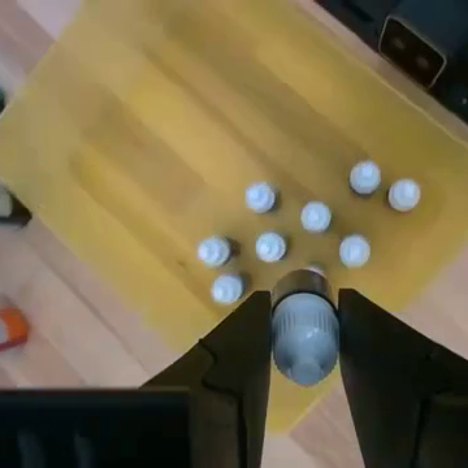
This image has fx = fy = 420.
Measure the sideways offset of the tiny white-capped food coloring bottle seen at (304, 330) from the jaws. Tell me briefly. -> 0.2 cm left, more or less.
